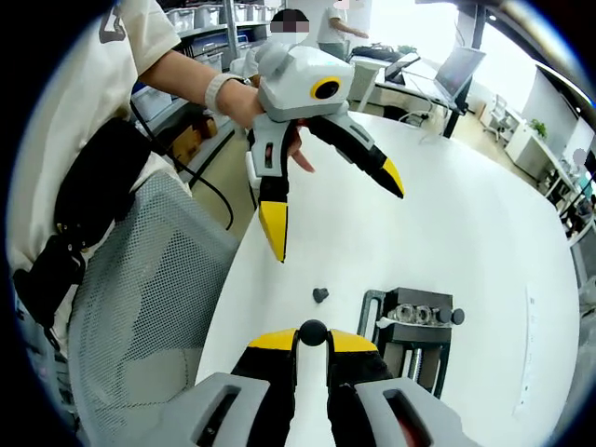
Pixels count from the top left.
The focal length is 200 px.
Compute the depth of the dark rubber stopper near [313, 330] in camera coordinates.
A. 78mm
B. 170mm
C. 115mm
D. 251mm
-> C
What's the z-distance of the spot at [361, 82] from the camera?
A. 1696mm
B. 813mm
-> A
How far into the scene is the spot at [381, 85], counting from the camera?
A. 104mm
B. 51mm
C. 210mm
D. 425mm
-> D
Let me check the distance from the spot at [186, 234] to the dark rubber stopper near [313, 330].
A. 110mm
B. 202mm
-> B
Report the point-to-point distance between the spot at [445, 262] and the spot at [193, 349].
A. 409mm
B. 235mm
C. 710mm
-> A
The spot at [193, 349] is how far from the camera?
A. 351mm
B. 226mm
-> B
Am I right that the spot at [186, 234] is closer to the camera than the spot at [400, 352], or not?
A. No
B. Yes
-> A
Please tell me the depth of the spot at [445, 262] as seen from the camera.
A. 98mm
B. 156mm
C. 250mm
D. 400mm
-> C
